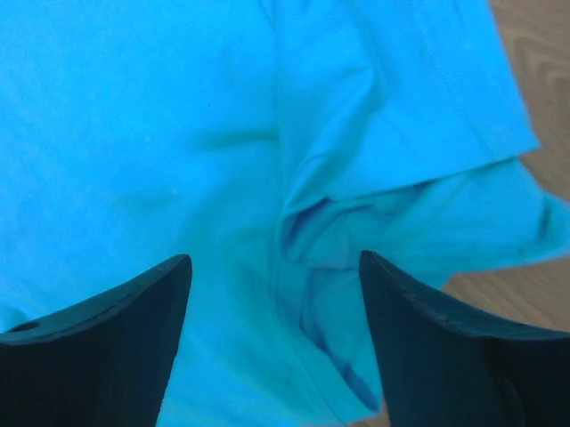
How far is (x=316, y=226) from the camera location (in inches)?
6.74

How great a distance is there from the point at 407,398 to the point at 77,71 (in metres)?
0.21

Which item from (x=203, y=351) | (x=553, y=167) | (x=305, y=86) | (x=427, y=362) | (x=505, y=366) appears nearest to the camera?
(x=505, y=366)

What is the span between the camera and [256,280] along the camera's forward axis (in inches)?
7.94

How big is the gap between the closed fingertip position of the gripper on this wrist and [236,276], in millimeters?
60

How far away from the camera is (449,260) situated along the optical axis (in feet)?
0.57

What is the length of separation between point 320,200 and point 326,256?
0.101ft

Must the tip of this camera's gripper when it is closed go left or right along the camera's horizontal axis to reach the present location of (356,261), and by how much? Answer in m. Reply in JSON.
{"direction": "right", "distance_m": 0.041}

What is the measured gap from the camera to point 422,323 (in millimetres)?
86

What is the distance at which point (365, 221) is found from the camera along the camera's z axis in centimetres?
17.4

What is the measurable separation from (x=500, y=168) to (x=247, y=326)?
158 millimetres

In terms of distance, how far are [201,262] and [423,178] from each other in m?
0.13

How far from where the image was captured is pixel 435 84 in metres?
0.17

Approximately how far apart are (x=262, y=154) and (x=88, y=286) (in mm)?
133

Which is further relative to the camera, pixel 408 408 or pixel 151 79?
pixel 151 79

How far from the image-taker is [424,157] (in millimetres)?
165

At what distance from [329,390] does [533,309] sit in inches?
4.91

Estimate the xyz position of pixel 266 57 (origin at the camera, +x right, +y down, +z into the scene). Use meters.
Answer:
(-0.010, -0.080, 0.176)

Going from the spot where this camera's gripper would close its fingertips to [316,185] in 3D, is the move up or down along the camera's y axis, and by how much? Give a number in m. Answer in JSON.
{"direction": "up", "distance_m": 0.033}

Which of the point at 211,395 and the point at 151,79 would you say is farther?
the point at 211,395

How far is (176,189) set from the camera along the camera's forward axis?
0.20 meters

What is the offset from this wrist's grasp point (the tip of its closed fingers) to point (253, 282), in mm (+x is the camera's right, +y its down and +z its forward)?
(-14, 19, 53)

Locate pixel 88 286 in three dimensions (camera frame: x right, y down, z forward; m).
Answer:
(-0.120, 0.043, 0.211)

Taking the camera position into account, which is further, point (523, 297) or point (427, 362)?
point (523, 297)

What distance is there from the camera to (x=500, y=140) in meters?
0.17

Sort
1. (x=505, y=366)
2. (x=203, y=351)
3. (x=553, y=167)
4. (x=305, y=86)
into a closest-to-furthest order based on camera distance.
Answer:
(x=505, y=366)
(x=305, y=86)
(x=553, y=167)
(x=203, y=351)

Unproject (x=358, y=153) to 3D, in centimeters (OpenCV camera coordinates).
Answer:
(3.3, -2.9, 16.4)
